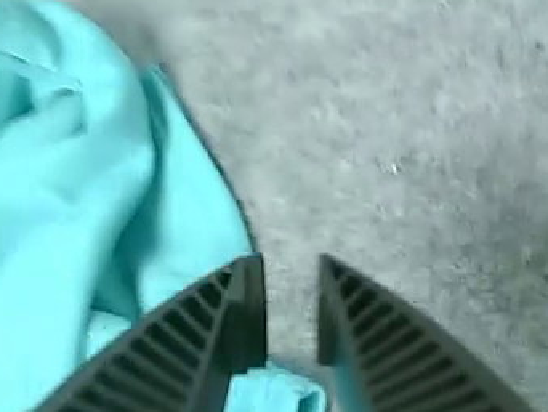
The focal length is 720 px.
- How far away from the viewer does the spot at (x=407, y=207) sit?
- The spot at (x=407, y=207) appears at a camera distance of 23.2 cm.
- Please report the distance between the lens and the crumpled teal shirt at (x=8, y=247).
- From the viewpoint of this photo, the crumpled teal shirt at (x=8, y=247) is 24.2 cm away.
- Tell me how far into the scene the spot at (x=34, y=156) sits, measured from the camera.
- From where the picture was taken, the spot at (x=34, y=156) is about 24.6 cm away.
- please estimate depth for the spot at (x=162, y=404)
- Along the camera's viewing axis, the spot at (x=162, y=404) is 9.6 cm out.
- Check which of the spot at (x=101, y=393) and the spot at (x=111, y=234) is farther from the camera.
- Checking the spot at (x=101, y=393) against the spot at (x=111, y=234), the farther from the camera turns out to be the spot at (x=111, y=234).
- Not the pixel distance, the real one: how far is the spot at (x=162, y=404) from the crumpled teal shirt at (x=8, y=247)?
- A string stretched from the spot at (x=162, y=404) to the crumpled teal shirt at (x=8, y=247) would measure 16.3 cm.
